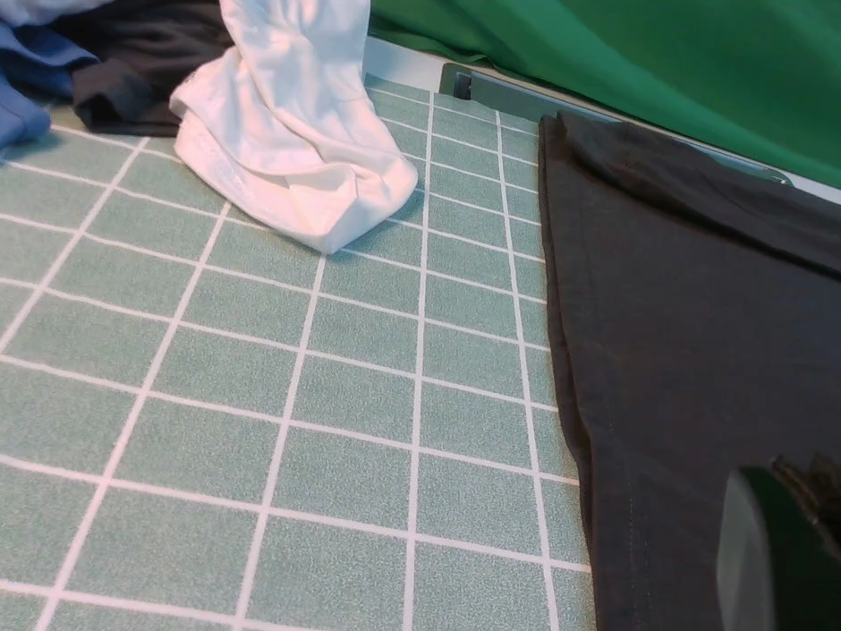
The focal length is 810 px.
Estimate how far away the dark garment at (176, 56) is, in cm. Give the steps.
True size ≈ 8.1 cm
Opposite edges: (74, 84), (232, 42)
Apparent size = √((232 − 74)² + (84 − 42)²) = 163 px
Distance from the camera = focal length × true size / apparent size = 810 × 8.1 / 163 = 40.3 cm
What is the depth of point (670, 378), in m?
0.389
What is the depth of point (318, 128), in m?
0.418
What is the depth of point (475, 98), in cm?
57.0
